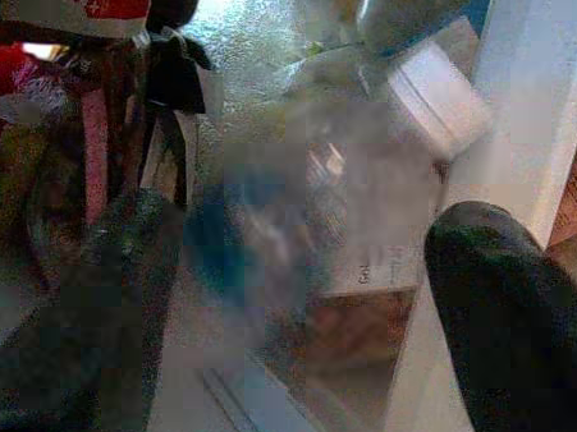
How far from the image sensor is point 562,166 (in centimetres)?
14.3

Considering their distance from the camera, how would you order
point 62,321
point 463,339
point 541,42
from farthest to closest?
point 541,42
point 463,339
point 62,321

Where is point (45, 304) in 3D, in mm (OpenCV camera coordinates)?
(-31, 11, 66)

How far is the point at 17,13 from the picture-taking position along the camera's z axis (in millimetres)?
242

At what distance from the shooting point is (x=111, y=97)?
0.283m

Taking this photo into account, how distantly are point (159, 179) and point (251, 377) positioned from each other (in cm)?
14.1

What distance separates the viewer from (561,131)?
14.1cm

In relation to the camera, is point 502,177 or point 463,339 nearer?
point 463,339

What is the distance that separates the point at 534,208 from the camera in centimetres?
14.6

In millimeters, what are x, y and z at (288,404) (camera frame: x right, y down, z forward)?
(0, 99, 277)

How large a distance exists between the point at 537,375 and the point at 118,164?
267 millimetres

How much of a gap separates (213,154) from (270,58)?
0.269 ft

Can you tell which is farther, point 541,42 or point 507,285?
point 541,42

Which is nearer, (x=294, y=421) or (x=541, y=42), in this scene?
(x=541, y=42)

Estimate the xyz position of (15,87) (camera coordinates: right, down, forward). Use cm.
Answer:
(-16.2, -7.6, 30.0)

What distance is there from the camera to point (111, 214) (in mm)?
89

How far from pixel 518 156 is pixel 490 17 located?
42 millimetres

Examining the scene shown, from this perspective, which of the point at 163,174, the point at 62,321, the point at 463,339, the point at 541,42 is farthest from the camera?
the point at 163,174

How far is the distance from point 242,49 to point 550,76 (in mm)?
283

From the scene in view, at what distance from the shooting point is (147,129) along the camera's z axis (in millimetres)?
333

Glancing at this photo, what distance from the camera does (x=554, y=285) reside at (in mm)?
70

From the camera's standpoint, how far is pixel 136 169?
308mm
